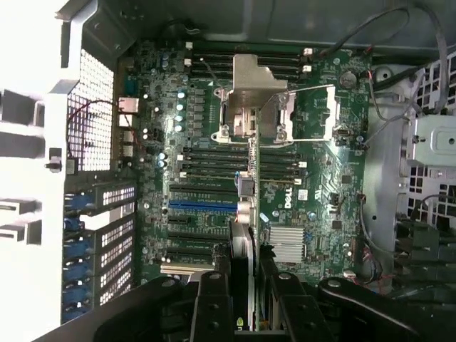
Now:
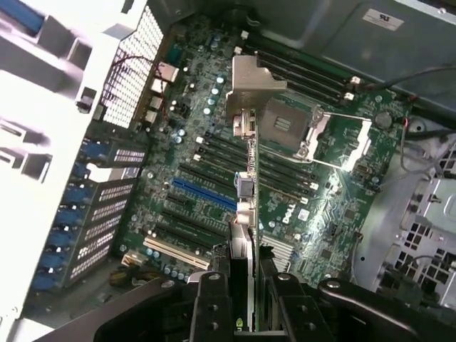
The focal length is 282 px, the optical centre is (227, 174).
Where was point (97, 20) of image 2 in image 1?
[51, 78]
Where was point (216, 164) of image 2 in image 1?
[204, 175]
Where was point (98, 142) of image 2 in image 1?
[82, 193]
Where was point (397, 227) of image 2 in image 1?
[398, 176]
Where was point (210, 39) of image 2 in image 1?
[159, 60]
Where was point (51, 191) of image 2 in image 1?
[51, 254]
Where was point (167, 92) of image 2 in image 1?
[135, 123]
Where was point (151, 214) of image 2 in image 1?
[159, 241]
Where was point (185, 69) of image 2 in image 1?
[145, 96]
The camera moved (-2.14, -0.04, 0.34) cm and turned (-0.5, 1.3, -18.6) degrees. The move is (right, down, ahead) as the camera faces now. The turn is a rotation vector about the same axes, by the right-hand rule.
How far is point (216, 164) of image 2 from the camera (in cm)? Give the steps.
Same point in image 1: (204, 175)
Lens distortion: small
Corrected for the turn = (204, 175) rotated by (0.5, -1.3, 18.6) degrees = (199, 164)
Disparity in x = 199 - 216 = -17 px
Pixels from centre = 199 - 227 = -28 px
Depth = (focal length · move right - pixels from centre · move ahead) / disparity = (282 · (-2.14) - (-28) · 0.34) / (-17) = (-603.48 - (-9.52)) / (-17) = -593.96 / (-17) = 34.9 cm
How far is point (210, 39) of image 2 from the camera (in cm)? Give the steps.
Same point in image 1: (159, 60)
Lens distortion: small
Corrected for the turn = (159, 60) rotated by (0.5, -1.3, 18.6) degrees = (193, 40)
Disparity in x = 193 - 210 = -17 px
Pixels from centre = 193 - 227 = -34 px
Depth = (focal length · move right - pixels from centre · move ahead) / disparity = (282 · (-2.14) - (-34) · 0.34) / (-17) = (-603.48 - (-11.56)) / (-17) = -591.92 / (-17) = 34.8 cm
